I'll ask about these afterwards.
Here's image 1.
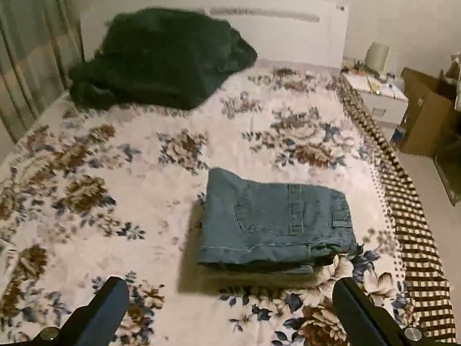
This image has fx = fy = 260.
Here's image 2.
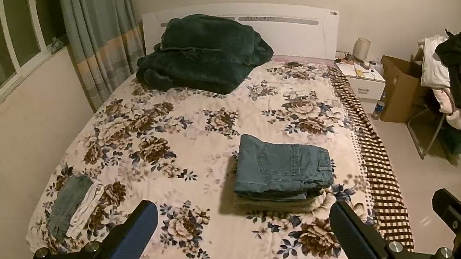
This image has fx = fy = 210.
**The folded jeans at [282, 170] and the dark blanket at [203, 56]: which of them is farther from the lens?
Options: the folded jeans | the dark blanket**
the dark blanket

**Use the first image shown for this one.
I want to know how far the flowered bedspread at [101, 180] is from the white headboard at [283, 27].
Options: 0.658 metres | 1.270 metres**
1.270 metres

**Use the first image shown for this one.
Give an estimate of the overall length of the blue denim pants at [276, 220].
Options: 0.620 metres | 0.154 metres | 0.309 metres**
0.309 metres

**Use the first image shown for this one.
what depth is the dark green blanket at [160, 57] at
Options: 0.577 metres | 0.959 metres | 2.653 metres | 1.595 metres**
0.959 metres

